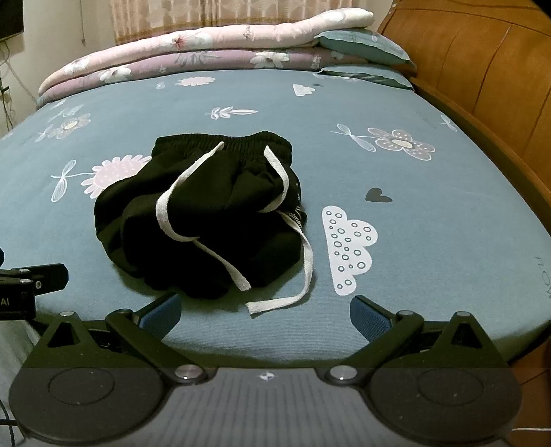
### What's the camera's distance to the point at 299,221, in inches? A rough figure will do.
11 in, roughly.

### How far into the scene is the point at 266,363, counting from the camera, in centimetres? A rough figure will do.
20 cm, roughly.

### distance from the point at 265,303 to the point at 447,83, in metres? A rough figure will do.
It's about 0.98 m.

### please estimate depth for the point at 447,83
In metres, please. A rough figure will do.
Approximately 0.70 m.

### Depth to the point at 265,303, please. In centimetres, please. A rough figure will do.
The point at 265,303 sits about 24 cm away.

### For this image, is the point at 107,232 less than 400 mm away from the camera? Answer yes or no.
yes

